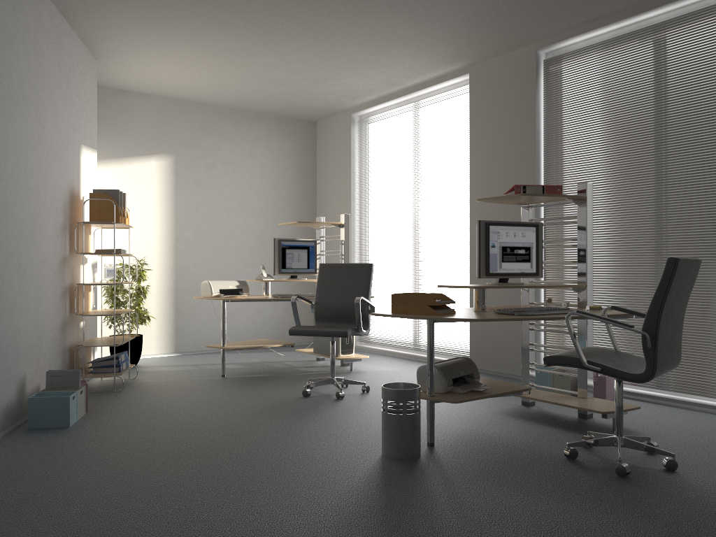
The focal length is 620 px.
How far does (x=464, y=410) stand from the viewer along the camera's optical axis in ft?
14.3

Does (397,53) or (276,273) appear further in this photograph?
(276,273)

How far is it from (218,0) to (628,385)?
4328 millimetres

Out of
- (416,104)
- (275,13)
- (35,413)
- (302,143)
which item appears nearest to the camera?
(35,413)

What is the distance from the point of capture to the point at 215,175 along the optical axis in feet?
24.6

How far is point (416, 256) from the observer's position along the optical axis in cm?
699

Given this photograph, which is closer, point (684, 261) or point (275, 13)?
point (684, 261)

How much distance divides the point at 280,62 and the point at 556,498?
15.5 ft

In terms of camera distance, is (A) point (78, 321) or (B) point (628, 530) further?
(A) point (78, 321)

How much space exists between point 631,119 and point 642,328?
251 cm

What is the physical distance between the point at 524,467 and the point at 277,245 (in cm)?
373

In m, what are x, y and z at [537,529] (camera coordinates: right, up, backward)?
(0.68, -0.99, -2.36)

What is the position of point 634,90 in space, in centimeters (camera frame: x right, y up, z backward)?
(214, 138, -480)

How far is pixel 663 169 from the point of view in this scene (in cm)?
462

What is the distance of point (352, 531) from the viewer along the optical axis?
2347 mm

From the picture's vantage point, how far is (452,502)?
8.65 feet

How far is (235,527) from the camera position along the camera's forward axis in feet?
7.81

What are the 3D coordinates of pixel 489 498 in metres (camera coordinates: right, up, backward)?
(0.57, -0.99, -2.68)

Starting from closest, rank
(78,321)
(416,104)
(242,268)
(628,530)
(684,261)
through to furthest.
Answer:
(628,530)
(684,261)
(78,321)
(416,104)
(242,268)

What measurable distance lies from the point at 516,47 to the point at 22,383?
4785mm

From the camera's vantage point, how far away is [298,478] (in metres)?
2.94

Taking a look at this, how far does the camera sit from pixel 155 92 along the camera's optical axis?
6.99 meters

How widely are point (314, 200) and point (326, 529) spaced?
631 cm
